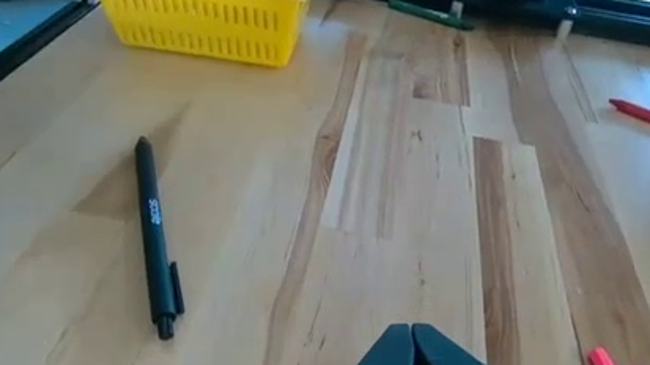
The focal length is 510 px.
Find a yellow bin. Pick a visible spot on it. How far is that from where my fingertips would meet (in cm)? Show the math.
Where the fingertips would meet: at (417, 344), depth ≈ 10.9 cm
Yellow bin: at (219, 14), depth ≈ 35.2 cm
Ahead = object depth - fingertip depth = 35.2 - 10.9 = 24.3 cm
Right of the fingertips ≈ -11.3 cm
Down from the fingertips ≈ -18.6 cm
Total distance = √(ahead² + right² + down²) = √(24.3² + (-11.3)² + (-18.6)²) = 32.6 cm
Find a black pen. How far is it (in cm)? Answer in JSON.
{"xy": [162, 272], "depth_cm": 23.0}
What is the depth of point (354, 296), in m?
0.243
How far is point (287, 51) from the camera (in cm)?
37.1
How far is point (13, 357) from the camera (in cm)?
20.0
